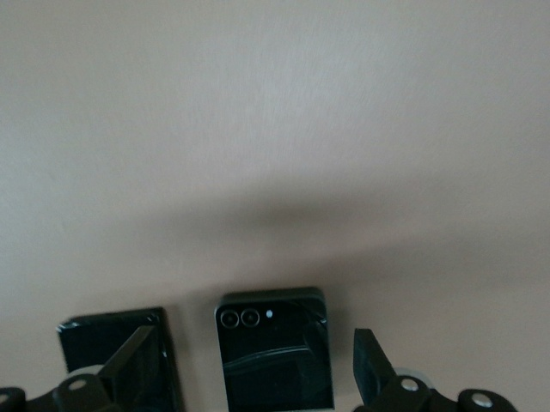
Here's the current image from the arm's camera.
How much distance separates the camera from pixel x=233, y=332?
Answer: 21.5 cm
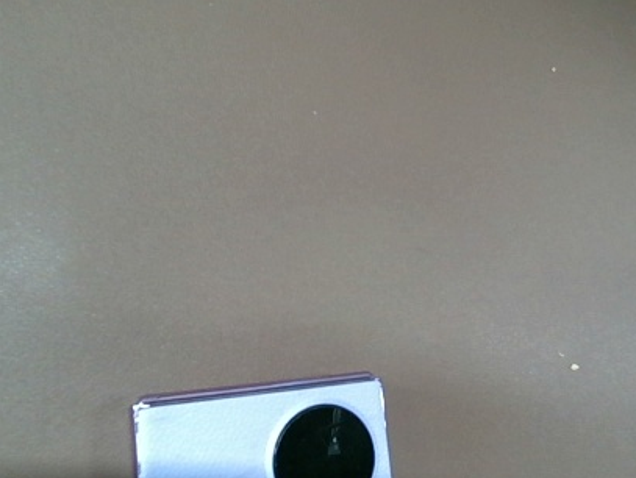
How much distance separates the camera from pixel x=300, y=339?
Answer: 19.9 cm
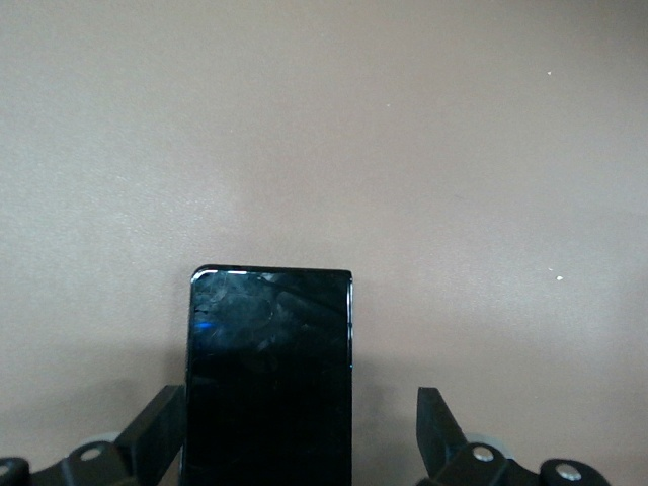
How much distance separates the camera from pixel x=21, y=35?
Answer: 16.4 cm
